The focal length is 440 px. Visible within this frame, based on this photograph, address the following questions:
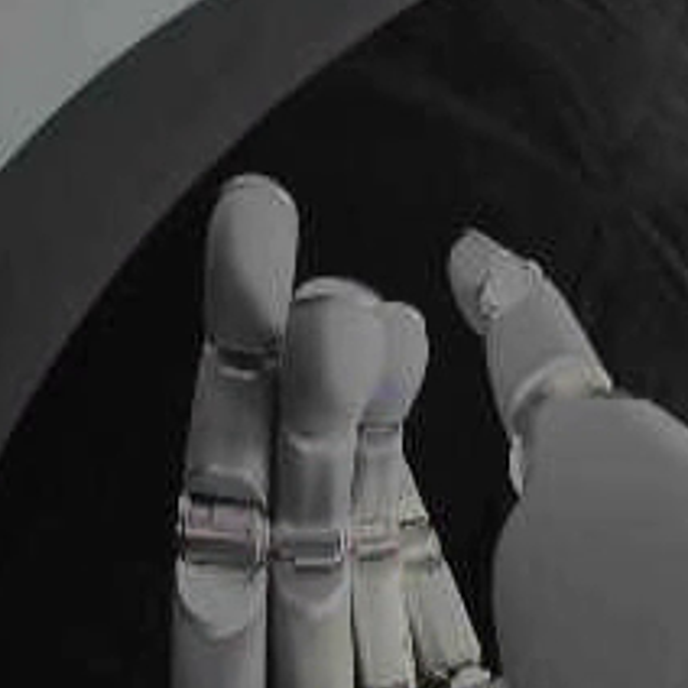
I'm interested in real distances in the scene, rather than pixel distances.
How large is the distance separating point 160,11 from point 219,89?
0.086m

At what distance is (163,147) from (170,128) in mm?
10

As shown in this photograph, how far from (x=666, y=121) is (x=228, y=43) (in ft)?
4.686

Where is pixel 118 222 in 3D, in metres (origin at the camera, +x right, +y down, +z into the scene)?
(-0.136, -0.059, 0.254)

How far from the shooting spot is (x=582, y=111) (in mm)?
937

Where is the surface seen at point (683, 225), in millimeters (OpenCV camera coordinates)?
(904, -306, 955)

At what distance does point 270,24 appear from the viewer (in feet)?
0.859

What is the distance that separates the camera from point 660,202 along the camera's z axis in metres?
0.944

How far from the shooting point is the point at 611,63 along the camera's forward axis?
42.13 inches

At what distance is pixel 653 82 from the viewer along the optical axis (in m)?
1.134

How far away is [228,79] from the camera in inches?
10.48

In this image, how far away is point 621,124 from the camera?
983 mm

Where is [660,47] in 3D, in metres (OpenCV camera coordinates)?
(1.088, -0.972, 1.244)

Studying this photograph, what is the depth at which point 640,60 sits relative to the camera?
3.771 feet

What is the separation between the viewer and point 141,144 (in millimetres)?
233
